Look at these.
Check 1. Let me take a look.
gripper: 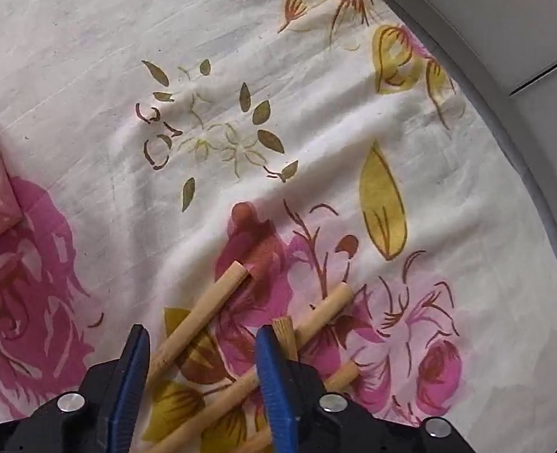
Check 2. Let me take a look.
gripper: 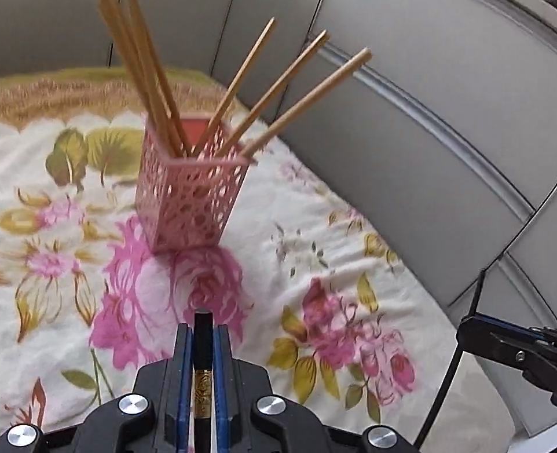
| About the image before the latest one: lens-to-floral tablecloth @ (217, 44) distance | 6.2 inches. |
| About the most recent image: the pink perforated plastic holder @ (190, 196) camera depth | 10.9 inches. |
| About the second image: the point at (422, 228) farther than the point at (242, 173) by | 20.6 inches. |
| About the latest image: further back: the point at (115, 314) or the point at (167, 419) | The point at (115, 314). |
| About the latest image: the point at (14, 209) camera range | 10.6 inches. |
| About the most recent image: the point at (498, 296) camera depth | 26.7 inches. |
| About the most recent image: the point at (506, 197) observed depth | 25.0 inches. |
